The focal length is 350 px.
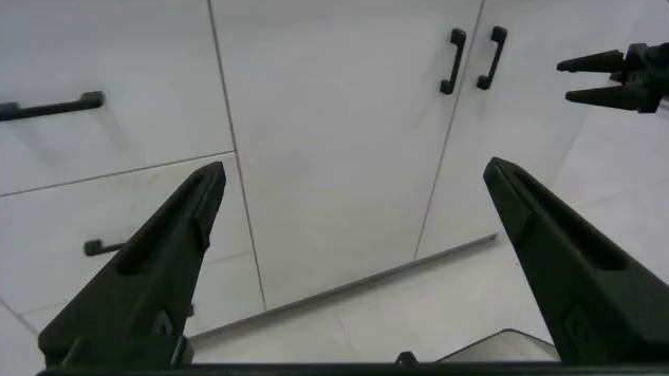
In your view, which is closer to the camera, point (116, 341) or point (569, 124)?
point (116, 341)

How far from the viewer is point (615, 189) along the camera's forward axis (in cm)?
132.3

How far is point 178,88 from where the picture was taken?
43.0 centimetres

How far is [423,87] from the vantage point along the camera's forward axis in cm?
57.8

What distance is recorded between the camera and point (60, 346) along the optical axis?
0.06m

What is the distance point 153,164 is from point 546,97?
751 millimetres

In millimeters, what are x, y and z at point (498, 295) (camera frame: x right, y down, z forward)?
(454, 298, 957)

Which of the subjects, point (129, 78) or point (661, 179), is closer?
point (129, 78)

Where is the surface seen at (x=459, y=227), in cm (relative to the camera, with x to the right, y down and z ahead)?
(31.4, 10.0, 87.5)

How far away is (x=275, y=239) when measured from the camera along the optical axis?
64.6cm

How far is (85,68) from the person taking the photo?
1.252ft

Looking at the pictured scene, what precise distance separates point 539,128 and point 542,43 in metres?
0.21

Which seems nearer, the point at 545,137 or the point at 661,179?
the point at 545,137

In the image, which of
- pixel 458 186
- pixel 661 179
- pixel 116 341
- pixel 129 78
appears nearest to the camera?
pixel 116 341

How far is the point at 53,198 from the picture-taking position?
1.476ft

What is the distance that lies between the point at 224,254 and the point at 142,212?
0.16m

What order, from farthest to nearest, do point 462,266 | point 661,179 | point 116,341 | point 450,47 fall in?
1. point 661,179
2. point 462,266
3. point 450,47
4. point 116,341

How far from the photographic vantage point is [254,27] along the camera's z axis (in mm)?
423

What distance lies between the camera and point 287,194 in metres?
0.60

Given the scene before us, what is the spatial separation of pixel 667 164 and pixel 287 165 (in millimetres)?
1745

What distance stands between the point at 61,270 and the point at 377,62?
572 millimetres

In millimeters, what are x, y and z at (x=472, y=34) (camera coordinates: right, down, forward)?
(223, -248, 559)

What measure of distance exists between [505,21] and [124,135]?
23.69 inches
